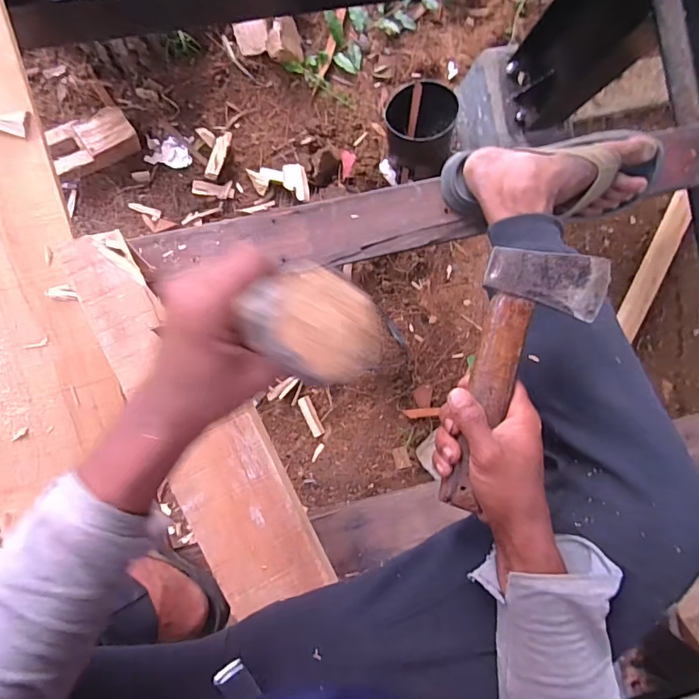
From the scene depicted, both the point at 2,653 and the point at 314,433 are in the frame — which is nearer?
the point at 2,653

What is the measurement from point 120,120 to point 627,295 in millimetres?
1692

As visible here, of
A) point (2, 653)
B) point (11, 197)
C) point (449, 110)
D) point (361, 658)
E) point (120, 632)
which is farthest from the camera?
point (449, 110)

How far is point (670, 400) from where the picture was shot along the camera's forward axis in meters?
1.578

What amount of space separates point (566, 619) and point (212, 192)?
1.398 m

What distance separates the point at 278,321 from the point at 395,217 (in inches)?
20.12

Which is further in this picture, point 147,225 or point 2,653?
point 147,225

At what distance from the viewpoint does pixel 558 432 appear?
469 millimetres

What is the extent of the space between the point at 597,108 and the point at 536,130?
409mm

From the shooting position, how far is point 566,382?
1.543ft

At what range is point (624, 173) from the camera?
0.608 meters

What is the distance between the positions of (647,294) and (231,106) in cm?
147.3

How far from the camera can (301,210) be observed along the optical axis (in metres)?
0.630

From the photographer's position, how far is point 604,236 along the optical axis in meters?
1.560

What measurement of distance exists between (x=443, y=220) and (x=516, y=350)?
320 mm

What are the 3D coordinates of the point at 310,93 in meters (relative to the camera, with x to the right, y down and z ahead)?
(-0.129, -0.842, 1.496)

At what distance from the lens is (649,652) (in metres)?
1.303

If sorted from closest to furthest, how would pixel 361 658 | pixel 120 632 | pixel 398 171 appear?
pixel 361 658, pixel 120 632, pixel 398 171

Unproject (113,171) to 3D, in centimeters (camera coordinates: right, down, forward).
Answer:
(-72.2, -54.4, 139.5)

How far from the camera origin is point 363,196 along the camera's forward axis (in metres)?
0.640

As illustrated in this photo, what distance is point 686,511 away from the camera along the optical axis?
0.402m

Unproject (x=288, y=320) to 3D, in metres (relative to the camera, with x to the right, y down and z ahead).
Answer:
(-0.023, -0.011, 0.174)

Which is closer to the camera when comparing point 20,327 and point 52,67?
point 20,327
